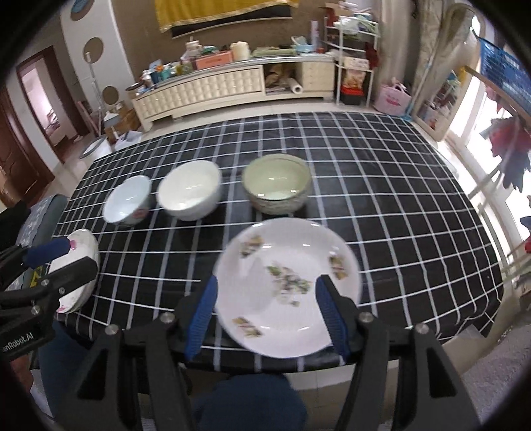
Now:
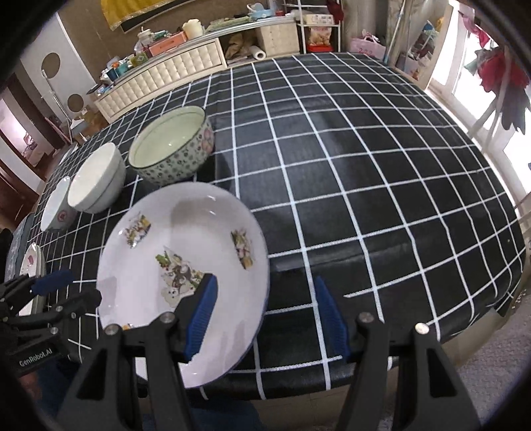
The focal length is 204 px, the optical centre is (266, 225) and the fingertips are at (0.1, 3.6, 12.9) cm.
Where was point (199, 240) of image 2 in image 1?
[304, 258]
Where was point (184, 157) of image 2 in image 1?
[300, 199]
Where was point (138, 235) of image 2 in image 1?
[249, 249]
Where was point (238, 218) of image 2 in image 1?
[338, 248]
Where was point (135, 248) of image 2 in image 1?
[245, 259]
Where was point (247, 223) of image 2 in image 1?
[345, 252]
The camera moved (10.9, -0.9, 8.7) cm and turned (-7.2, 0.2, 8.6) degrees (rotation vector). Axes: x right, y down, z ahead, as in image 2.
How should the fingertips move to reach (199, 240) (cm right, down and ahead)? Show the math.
Same point in image 1: (304, 258)
Lens distortion: small
Corrected for the turn = (304, 258) rotated by (7.2, -0.2, -8.6) degrees = (305, 226)
Disparity in x = 305 - 199 = 106 px
Pixels from centre = 305 - 266 = 39 px
Depth = (focal length * move right - pixels from centre * move ahead) / disparity = (204 * 10.9 - 39 * 8.7) / 106 = (2223.6 - 339.3) / 106 = 1884.3 / 106 = 17.8 cm
Right of the camera: about -6.0 cm
Down from the camera: about 1.4 cm
From the fingertips = (right, down, depth) - fingertips = (-6.0, 1.4, 17.8) - (0.1, 3.6, 12.9) = (-6.1, -2.2, 4.9) cm
Would the fingertips close on that exact spot? no
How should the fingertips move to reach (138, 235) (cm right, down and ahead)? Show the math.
Same point in image 1: (249, 249)
Lens distortion: too large to triangulate
Depth by eye: about 17.5 cm
Right of the camera: about -12.8 cm
Down from the camera: about 1.1 cm
From the fingertips = (right, down, depth) - fingertips = (-12.8, 1.1, 17.5) - (0.1, 3.6, 12.9) = (-12.9, -2.5, 4.6) cm
Would the fingertips close on that exact spot? no
